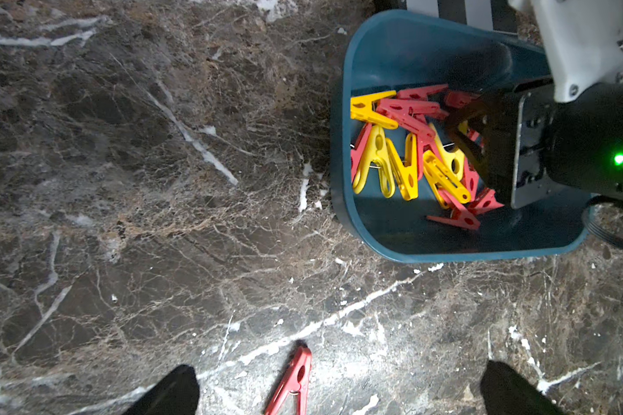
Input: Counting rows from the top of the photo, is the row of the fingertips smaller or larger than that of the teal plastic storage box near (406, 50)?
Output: larger
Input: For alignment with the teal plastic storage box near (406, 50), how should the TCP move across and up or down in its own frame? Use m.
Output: right by 0.06 m and up by 0.09 m
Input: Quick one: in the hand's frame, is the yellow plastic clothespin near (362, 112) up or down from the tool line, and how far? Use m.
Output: up by 0.04 m
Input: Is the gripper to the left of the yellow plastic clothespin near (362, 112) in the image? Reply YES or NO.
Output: YES
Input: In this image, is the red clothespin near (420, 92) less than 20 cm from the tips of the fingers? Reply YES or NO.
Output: NO
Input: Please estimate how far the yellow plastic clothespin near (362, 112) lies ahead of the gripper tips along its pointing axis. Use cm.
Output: approximately 20 cm
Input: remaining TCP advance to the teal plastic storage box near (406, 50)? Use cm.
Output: approximately 21 cm
